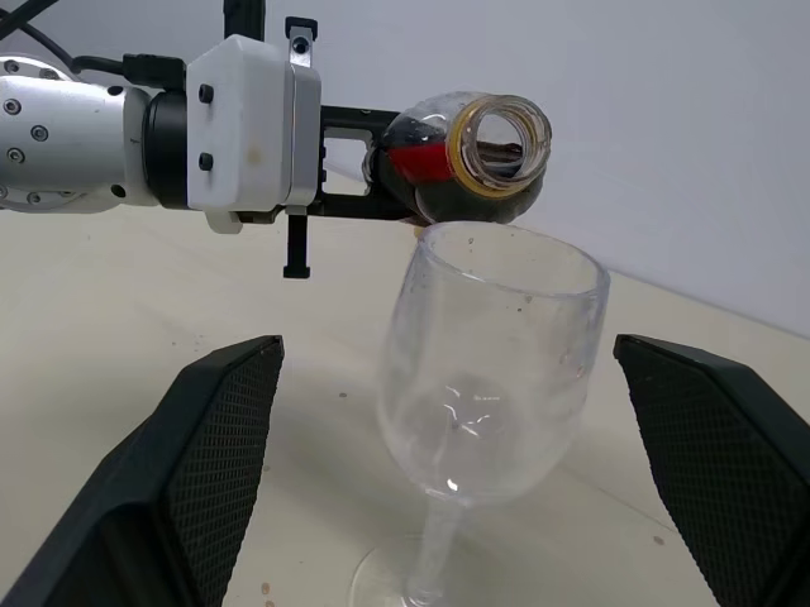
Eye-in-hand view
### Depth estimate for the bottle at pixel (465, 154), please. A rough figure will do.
The depth is 16 cm.

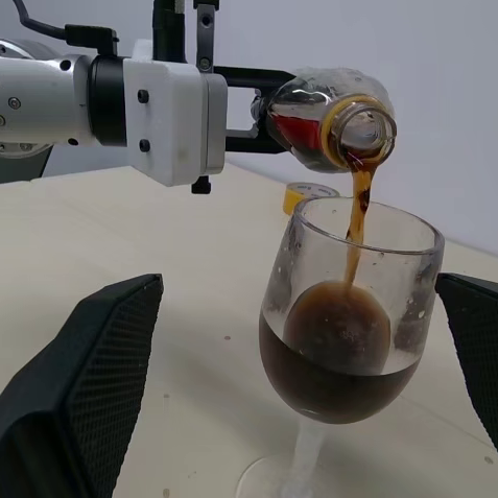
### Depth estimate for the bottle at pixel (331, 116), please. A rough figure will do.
The depth is 16 cm.

